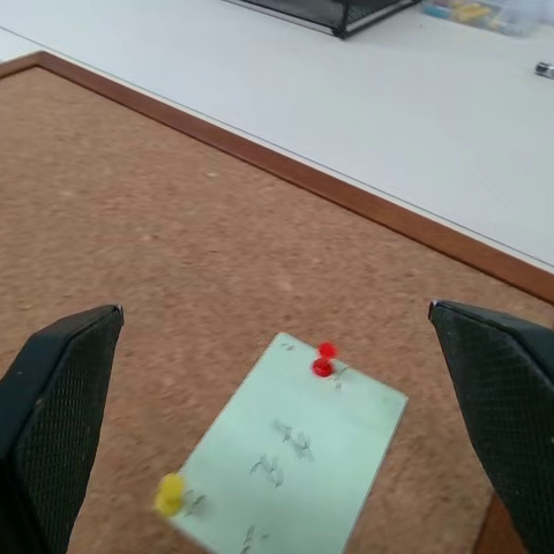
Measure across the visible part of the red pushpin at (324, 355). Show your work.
Actual size ~ 1.3 cm
Opposite edges: (323, 377), (325, 343)
Apparent size = sqrt((325 - 323)**2 + (377 - 343)**2) = 34 px
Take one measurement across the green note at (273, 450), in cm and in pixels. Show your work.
Actual size ~ 5.0 cm
Opposite edges: (219, 415), (361, 509)
Apparent size = sqrt((361 - 219)**2 + (509 - 415)**2) = 170 px
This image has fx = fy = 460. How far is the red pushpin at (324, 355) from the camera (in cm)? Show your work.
Depth = focal length * actual size / apparent size = 460 * 1.3 / 34 = 17.6 cm
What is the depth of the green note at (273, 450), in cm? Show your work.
Depth = focal length * actual size / apparent size = 460 * 5.0 / 170 = 13.5 cm
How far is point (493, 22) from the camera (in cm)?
45.1
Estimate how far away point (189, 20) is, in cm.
42.7
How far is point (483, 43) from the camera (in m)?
0.42
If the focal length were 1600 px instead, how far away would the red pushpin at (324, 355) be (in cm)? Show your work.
Depth = focal length * actual size / apparent size = 1600 * 1.3 / 34 = 61.2 cm
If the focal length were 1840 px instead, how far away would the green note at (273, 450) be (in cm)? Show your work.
Depth = focal length * actual size / apparent size = 1840 * 5.0 / 170 = 54.1 cm
